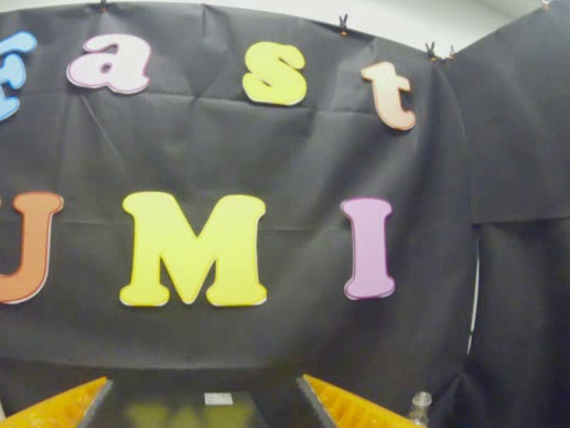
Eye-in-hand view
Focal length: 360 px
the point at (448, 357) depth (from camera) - 1.010 m
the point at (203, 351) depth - 0.764 m
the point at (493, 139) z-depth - 1.068 m
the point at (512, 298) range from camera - 0.912 m
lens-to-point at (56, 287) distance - 0.675 m
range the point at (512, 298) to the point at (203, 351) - 0.935 m
